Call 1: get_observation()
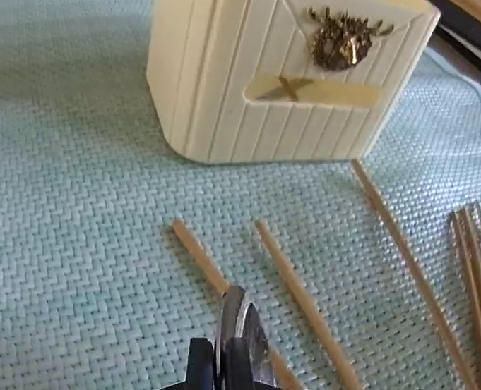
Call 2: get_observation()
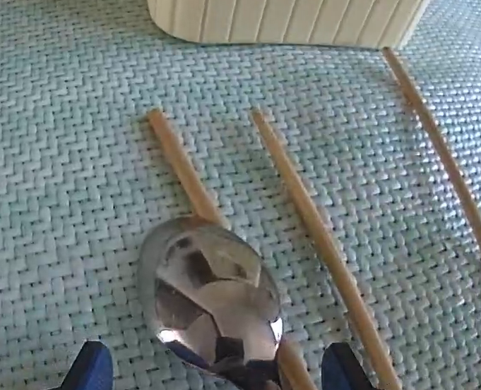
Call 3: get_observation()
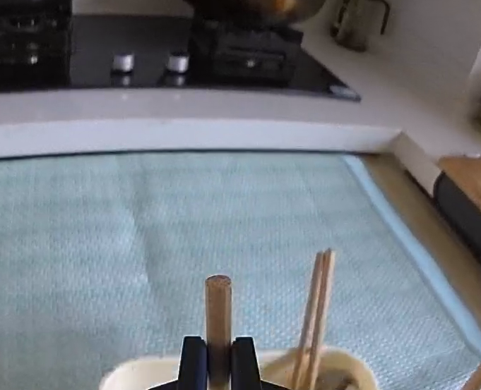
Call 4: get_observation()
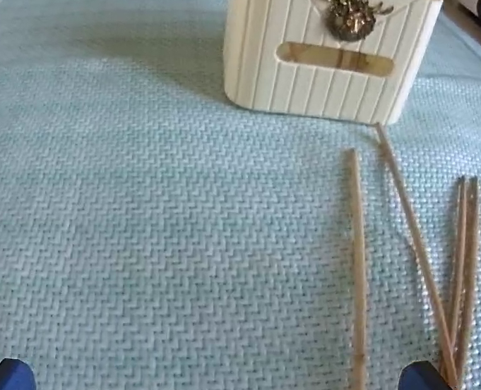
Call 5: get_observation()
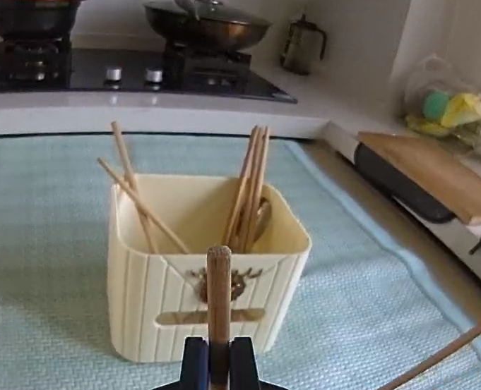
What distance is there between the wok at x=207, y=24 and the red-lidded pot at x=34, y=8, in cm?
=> 38.6
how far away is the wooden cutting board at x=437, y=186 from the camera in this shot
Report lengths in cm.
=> 69.9
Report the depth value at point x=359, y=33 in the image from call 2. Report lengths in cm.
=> 22.9
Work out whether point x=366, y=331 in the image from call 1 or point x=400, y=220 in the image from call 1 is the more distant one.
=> point x=400, y=220 in the image from call 1
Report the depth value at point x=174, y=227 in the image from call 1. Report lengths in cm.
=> 23.3
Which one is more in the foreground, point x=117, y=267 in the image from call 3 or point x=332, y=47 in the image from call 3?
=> point x=117, y=267 in the image from call 3
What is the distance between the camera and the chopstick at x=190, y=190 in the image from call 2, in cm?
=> 16.1
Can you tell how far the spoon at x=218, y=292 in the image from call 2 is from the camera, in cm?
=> 13.1
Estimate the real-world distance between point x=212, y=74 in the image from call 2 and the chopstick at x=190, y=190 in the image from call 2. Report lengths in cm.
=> 7.1
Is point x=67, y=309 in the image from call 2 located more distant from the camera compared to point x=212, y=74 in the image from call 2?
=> No
